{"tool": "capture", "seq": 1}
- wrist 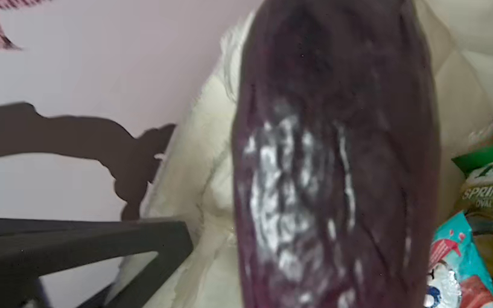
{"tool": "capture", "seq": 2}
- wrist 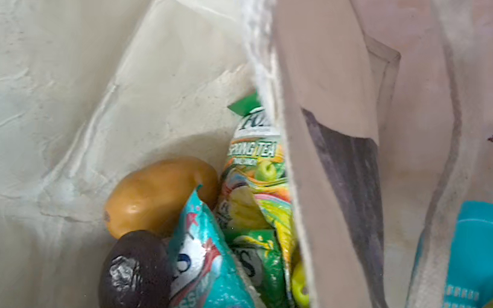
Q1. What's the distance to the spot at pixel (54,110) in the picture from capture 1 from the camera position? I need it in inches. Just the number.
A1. 21

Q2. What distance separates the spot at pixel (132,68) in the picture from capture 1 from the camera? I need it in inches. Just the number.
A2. 22

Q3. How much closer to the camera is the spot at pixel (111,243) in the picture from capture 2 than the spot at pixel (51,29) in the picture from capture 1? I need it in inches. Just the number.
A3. 6

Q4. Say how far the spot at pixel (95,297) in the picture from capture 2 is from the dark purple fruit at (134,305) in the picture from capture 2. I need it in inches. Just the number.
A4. 2

